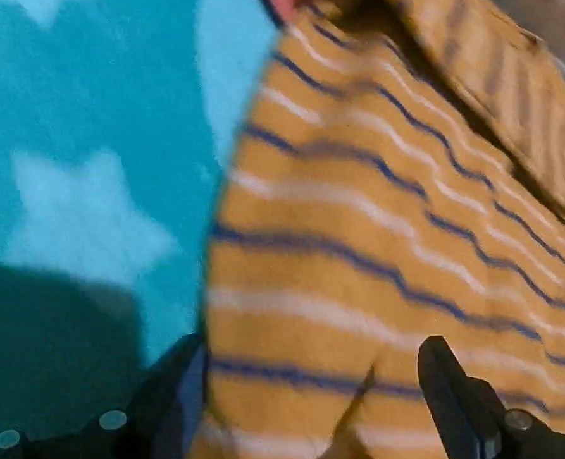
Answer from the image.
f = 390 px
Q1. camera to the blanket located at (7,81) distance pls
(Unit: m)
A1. ~0.107 meters.

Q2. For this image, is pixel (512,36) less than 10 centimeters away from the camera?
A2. No.

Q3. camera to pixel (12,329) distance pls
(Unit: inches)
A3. ~3.7 inches.

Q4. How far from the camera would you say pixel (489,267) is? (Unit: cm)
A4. ~19.0 centimeters.

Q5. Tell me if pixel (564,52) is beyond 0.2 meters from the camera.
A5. Yes.

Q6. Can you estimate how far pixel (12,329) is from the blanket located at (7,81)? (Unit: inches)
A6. ~3.4 inches.

